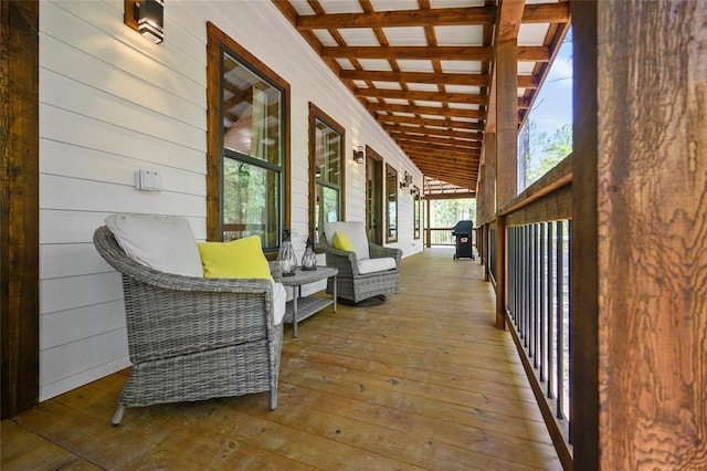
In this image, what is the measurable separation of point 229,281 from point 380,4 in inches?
123

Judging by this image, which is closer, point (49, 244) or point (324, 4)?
point (49, 244)

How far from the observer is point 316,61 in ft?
12.6

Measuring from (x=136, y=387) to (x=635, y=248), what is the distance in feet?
5.95

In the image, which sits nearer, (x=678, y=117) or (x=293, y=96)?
(x=678, y=117)

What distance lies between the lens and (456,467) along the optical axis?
1045 millimetres

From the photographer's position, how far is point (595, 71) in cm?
57

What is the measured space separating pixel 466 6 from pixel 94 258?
12.2 feet

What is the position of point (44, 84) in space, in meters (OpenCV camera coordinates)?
(-1.52, -0.74, 1.44)

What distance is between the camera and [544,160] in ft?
16.2

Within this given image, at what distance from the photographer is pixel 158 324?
133 cm

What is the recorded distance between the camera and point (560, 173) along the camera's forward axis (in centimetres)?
86

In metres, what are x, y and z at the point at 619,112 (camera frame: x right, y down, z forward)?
(0.50, -0.23, 0.55)

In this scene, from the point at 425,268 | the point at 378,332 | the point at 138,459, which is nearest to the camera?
the point at 138,459

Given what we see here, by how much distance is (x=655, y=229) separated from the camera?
55 cm

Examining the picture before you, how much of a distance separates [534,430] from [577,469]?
658mm

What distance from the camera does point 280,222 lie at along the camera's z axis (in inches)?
126

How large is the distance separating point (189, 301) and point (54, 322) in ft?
2.66

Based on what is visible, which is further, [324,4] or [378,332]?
[324,4]

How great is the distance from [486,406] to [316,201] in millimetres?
3113

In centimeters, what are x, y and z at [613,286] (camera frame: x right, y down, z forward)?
(51, 10, 57)

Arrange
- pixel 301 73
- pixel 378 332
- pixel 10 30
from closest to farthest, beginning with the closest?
1. pixel 10 30
2. pixel 378 332
3. pixel 301 73

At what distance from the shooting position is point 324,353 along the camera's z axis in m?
2.00
